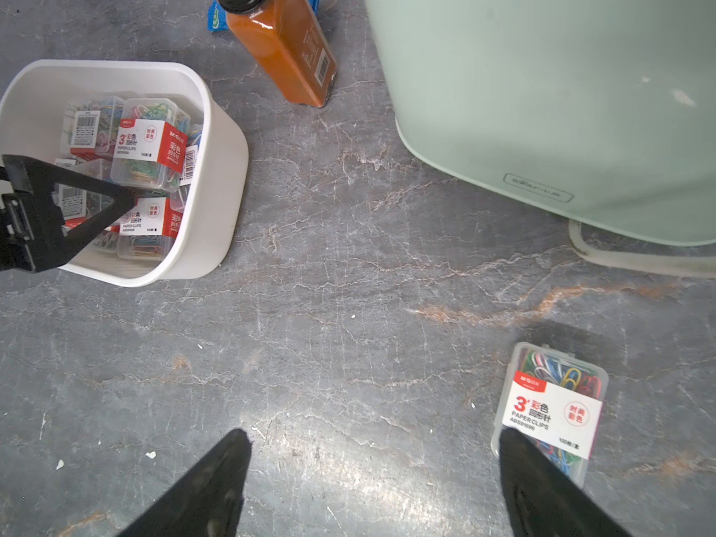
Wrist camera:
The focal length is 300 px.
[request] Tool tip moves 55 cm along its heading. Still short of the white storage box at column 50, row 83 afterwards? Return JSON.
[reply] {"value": false}
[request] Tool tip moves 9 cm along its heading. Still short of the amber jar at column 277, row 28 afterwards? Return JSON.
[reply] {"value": true}
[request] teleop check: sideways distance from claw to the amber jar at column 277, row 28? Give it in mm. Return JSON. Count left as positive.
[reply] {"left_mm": 64}
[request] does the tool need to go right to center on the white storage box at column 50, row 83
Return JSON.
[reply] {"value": false}
